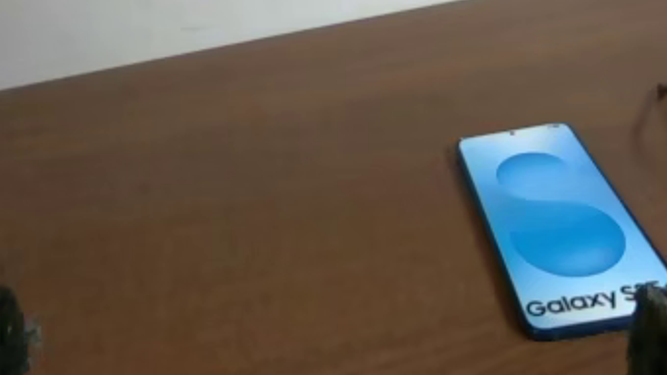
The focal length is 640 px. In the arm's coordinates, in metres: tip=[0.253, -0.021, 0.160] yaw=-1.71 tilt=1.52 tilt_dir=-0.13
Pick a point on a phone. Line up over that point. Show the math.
Phone: pixel (579, 256)
Going straight down, the gripper lands: below the picture
Gap right in the picture ≈ 0.096 m
Gap up in the picture ≈ 0.174 m
Picture right, in the arm's axes = (cos(yaw), sin(yaw)) = (cos(-1.71), sin(-1.71)) = (-0.139, -0.990)
Picture up, in the arm's axes = (-sin(yaw), cos(yaw)) = (0.990, -0.139)
Move = gap right × picture right + gap up × picture up = 0.096 × (-0.139, -0.990) + 0.174 × (0.990, -0.139) = (0.159, -0.119) m
New position = tip + move = (0.253, -0.021) + (0.159, -0.119) = (0.412, -0.140) m
Distance to move = √(0.159² + (-0.119)²) = 0.199 m
Lined up to begin with (within 0.02 m)? 0.199 ≥ 0.02, so no
